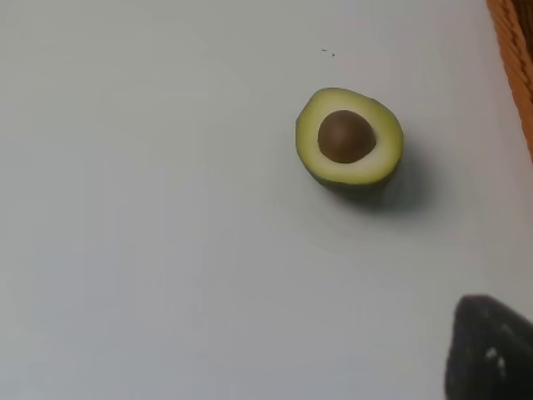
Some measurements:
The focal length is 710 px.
Can you estimate how wide the avocado actually is (inches)? Tell me briefly.

Maybe 2.5 inches.

How far away does the avocado sit from the point where this was shot (inches)? Tell me briefly.

Somewhere near 16.2 inches.

